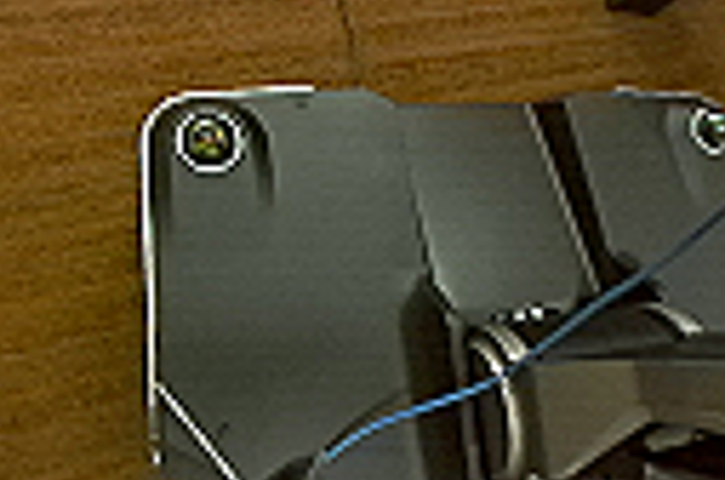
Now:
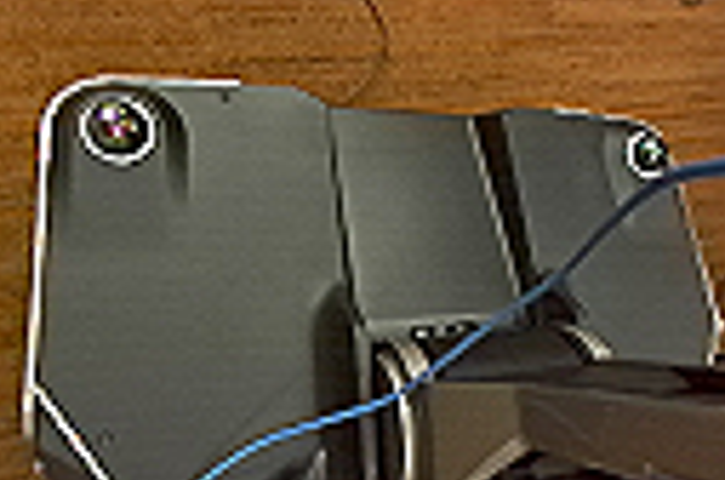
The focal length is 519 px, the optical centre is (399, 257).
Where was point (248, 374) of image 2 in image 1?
[346, 365]
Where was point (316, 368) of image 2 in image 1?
[409, 357]
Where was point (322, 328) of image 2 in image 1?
[412, 320]
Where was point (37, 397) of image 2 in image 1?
[158, 392]
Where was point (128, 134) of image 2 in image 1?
[217, 145]
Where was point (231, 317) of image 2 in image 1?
[325, 311]
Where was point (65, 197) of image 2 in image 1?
[166, 206]
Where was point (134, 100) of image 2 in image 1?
[219, 112]
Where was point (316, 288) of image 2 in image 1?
[403, 282]
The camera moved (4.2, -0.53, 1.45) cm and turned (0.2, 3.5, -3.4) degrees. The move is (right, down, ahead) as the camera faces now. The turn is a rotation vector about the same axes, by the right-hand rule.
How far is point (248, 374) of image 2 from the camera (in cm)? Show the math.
In image 1: (346, 365)
Lens distortion: small
With the camera's turn undone = (346, 365) rotated by (-0.2, -3.5, 3.4) degrees = (307, 364)
Shift in x = 307 - 248 = 59 px
Pixels from centre = 307 - 399 = -92 px
Depth = (focal length · move right - pixels from centre · move ahead) / shift = (519 · 4.2 - (-92) · 1.45) / 59 = (2179.8 - (-133.4)) / 59 = 2313.2 / 59 = 39.2 cm
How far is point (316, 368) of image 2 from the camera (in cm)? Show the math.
In image 1: (409, 357)
Lens distortion: small
With the camera's turn undone = (409, 357) rotated by (-0.2, -3.5, 3.4) degrees = (371, 358)
Shift in x = 371 - 316 = 55 px
Pixels from centre = 371 - 399 = -28 px
Depth = (focal length · move right - pixels from centre · move ahead) / shift = (519 · 4.2 - (-28) · 1.45) / 55 = (2179.8 - (-40.6)) / 55 = 2220.4 / 55 = 40.4 cm
